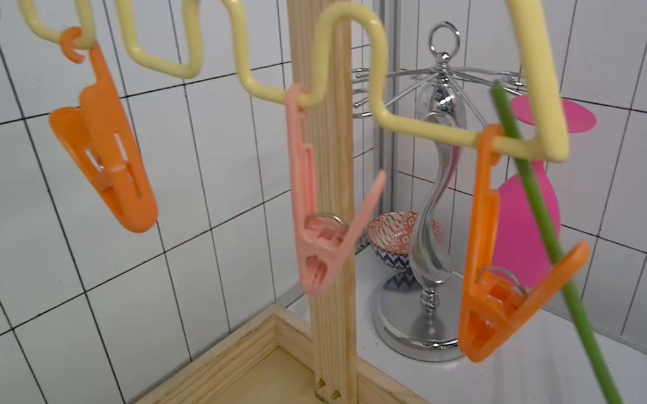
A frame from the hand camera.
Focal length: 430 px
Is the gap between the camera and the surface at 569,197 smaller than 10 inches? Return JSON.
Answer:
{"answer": false}
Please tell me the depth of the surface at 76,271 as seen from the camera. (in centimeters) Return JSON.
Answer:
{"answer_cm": 42.3}
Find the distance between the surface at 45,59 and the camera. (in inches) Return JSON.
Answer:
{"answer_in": 14.0}
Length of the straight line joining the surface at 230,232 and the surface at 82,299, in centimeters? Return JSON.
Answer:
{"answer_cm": 16.7}
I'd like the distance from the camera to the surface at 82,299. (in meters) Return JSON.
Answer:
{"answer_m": 0.434}
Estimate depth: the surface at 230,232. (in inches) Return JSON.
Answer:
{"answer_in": 21.5}
